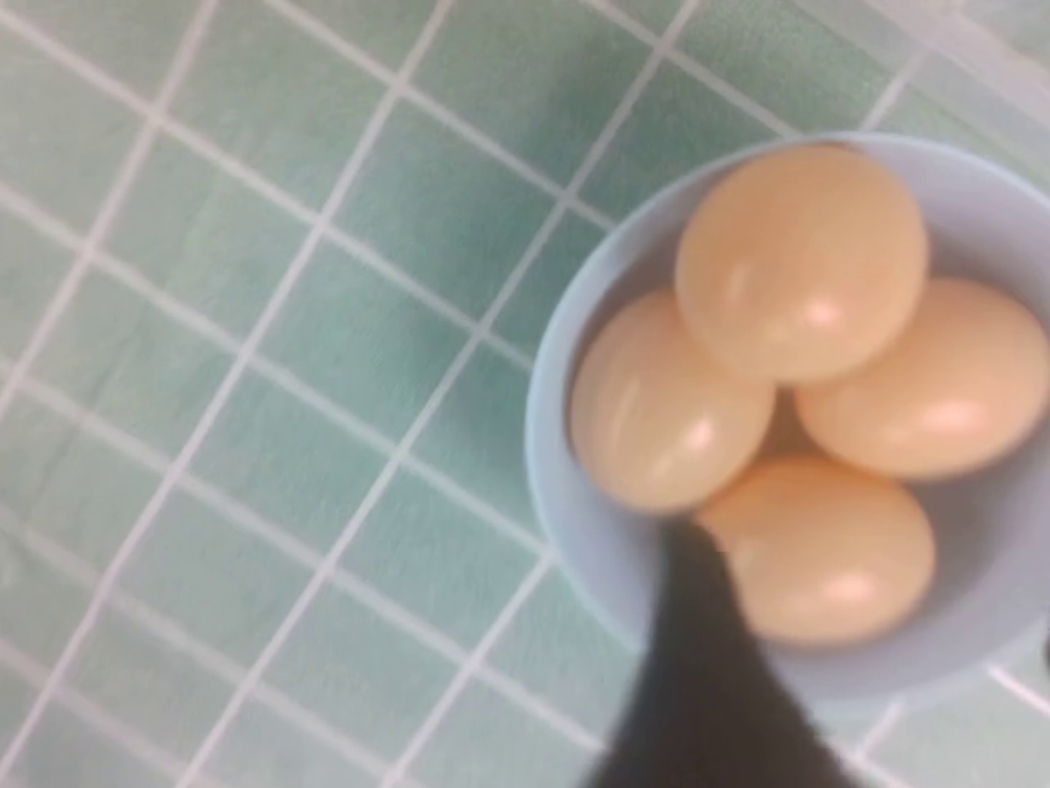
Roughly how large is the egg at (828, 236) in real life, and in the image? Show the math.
Real span: about 4.4 cm
Edge pixels: (718, 356), (889, 170)
Span in pixels = sqrt((889 - 718)^2 + (356 - 170)^2) = 253 px
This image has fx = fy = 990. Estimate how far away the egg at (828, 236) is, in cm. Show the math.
Distance from the camera = focal length * real span / span in pixels = 990 * 4.4 / 253 = 17.2 cm
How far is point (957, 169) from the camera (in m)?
0.185
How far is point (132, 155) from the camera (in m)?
0.250
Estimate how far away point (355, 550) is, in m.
0.267
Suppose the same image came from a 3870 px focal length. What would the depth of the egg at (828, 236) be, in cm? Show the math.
Distance from the camera = focal length * real span / span in pixels = 3870 * 4.4 / 253 = 67.3 cm
